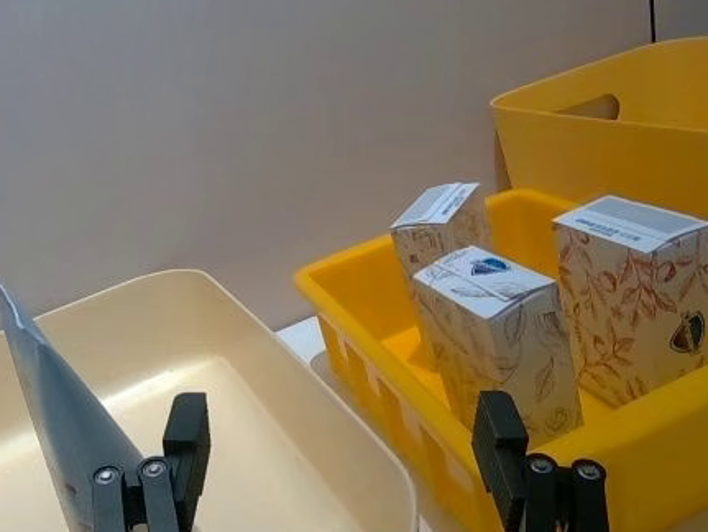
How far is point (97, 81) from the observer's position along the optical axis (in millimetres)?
413

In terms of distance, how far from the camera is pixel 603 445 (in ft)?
0.72

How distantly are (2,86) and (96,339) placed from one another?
175mm

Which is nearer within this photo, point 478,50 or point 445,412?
point 445,412

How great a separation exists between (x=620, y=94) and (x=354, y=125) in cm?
25.0

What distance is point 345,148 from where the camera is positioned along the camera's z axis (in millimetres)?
497

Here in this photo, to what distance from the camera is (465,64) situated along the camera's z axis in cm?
51.8

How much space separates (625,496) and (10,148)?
393 mm

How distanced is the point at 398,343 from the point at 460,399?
130mm

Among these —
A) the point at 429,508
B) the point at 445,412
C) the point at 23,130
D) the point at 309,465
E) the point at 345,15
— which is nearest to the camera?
the point at 445,412

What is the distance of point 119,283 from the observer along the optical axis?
45.4 cm

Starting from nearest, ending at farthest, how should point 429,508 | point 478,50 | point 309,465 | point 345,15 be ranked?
point 429,508 → point 309,465 → point 345,15 → point 478,50

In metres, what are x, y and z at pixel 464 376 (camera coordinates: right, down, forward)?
(0.050, 0.050, 0.295)

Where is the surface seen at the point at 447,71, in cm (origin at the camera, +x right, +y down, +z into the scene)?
(7.3, -15.1, 51.4)

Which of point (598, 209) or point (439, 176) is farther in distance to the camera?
point (439, 176)

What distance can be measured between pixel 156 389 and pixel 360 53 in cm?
28.6

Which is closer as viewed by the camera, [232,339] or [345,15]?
[232,339]

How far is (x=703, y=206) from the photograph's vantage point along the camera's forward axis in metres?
0.36

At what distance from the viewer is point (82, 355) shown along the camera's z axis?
0.44m

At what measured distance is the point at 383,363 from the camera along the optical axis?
0.30 meters

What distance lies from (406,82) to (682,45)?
25.0 cm

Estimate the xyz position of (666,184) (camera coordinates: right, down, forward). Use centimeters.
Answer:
(17.8, -4.6, 37.9)

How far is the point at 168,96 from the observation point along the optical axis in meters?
0.43
